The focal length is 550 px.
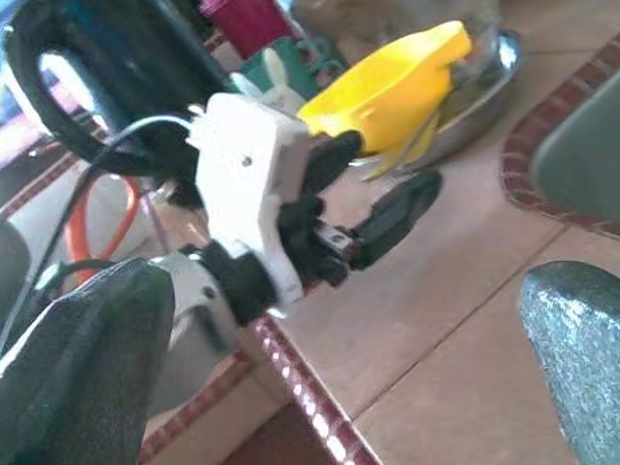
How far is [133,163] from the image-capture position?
0.522 m

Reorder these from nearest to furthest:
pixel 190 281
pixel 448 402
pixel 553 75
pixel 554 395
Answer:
pixel 554 395, pixel 448 402, pixel 190 281, pixel 553 75

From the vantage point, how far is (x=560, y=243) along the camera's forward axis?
0.246 metres

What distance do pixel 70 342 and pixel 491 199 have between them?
271 mm

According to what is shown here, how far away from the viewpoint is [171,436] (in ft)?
1.668

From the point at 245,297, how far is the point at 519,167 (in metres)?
0.179

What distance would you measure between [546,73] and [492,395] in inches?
10.18

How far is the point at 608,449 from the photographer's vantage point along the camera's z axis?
0.074 m

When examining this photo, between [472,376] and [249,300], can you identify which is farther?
[249,300]

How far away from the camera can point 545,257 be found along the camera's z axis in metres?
0.244

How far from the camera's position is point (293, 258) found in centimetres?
26.9

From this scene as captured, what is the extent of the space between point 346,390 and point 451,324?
5.9 centimetres

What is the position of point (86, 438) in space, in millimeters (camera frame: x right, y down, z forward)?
(-27, 25, 64)

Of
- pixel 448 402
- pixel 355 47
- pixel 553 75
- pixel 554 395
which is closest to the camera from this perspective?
pixel 554 395

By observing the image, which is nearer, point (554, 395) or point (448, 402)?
point (554, 395)

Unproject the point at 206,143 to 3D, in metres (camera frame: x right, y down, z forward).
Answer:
(-0.049, -0.042, 0.254)

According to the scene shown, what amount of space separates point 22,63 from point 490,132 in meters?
0.400

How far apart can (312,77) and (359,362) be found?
0.348 metres

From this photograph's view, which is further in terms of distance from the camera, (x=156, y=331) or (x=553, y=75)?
(x=553, y=75)

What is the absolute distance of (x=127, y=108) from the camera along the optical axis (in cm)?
55.8

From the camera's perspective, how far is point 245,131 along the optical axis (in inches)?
9.29

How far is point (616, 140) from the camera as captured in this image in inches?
13.93

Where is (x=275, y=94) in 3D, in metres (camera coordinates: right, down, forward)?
(-0.034, -0.131, 0.515)
